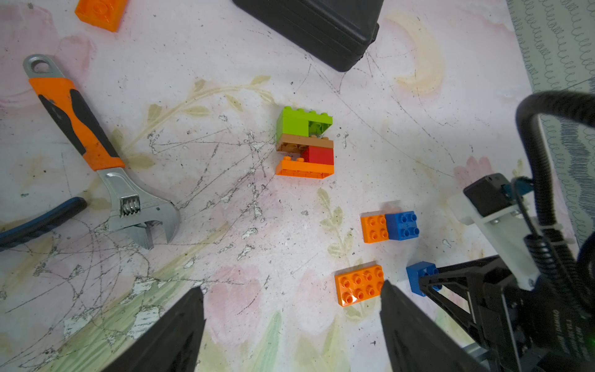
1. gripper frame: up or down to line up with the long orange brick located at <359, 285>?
Move the gripper down.
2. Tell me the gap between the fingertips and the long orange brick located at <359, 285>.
It's 189 millimeters.
